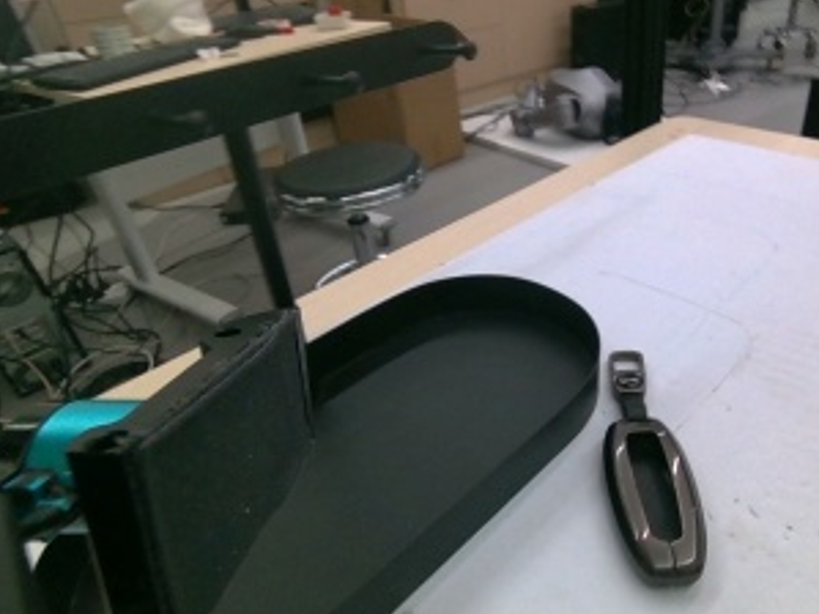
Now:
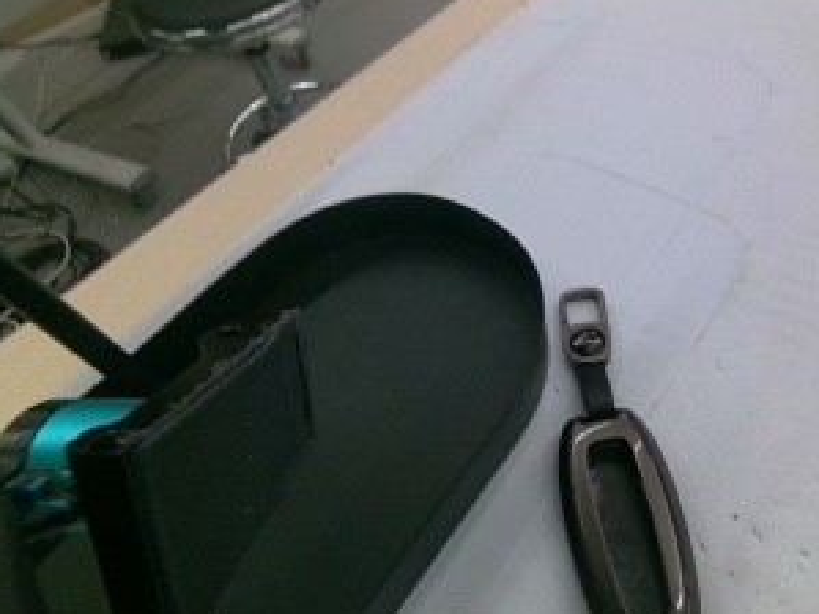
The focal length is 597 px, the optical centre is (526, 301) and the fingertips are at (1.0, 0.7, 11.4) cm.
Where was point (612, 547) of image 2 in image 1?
[641, 497]
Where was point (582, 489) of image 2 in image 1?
[621, 459]
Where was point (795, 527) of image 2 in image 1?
[783, 511]
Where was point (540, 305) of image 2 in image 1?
[595, 351]
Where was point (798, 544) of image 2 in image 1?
[785, 521]
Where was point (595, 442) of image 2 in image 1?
[632, 434]
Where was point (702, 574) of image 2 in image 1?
[709, 532]
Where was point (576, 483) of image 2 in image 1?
[617, 456]
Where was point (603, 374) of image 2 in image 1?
[641, 400]
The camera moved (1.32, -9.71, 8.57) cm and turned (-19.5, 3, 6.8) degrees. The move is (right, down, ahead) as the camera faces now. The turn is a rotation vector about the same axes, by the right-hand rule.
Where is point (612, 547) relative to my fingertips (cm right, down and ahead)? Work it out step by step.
In image 1: (641, 497)
Lens distortion: small
Corrected for the turn = (641, 497) rotated by (19.5, -3, -6.8) degrees = (614, 275)
Shift in y = 275 - 547 = -272 px
Pixels from centre = 275 - 301 = -26 px
Depth = (focal length × move down - pixels from centre × move ahead) / shift = (597 × (-9.71) - (-26) × 8.57) / (-272) = (-5796.87 - (-222.82)) / (-272) = -5574.05 / (-272) = 20.5 cm
Right of the camera = (x - centre x) × depth / focal length = (612 - 526) × 20.5 / 597 = 3.0 cm
Down from the camera = (y - centre y) × depth / focal length = (547 - 301) × 20.5 / 597 = 8.4 cm
From the fingertips = (right, down, depth) - fingertips = (3.0, 8.4, 20.5) - (1.0, 0.7, 11.4) = (2.0, 7.7, 9.1) cm
Between the fingers? no
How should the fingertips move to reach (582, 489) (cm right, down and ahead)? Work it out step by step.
In image 1: (621, 459)
Lens distortion: small
Corrected for the turn = (621, 459) rotated by (19.5, -3, -6.8) degrees = (592, 242)
Shift in y = 242 - 489 = -247 px
Pixels from centre = 242 - 301 = -59 px
Depth = (focal length × move down - pixels from centre × move ahead) / shift = (597 × (-9.71) - (-59) × 8.57) / (-247) = (-5796.87 - (-505.63)) / (-247) = -5291.24 / (-247) = 21.4 cm
Right of the camera = (x - centre x) × depth / focal length = (582 - 526) × 21.4 / 597 = 2.0 cm
Down from the camera = (y - centre y) × depth / focal length = (489 - 301) × 21.4 / 597 = 6.7 cm
From the fingertips = (right, down, depth) - fingertips = (2.0, 6.7, 21.4) - (1.0, 0.7, 11.4) = (1.0, 6.0, 10.0) cm
Between the fingers? no
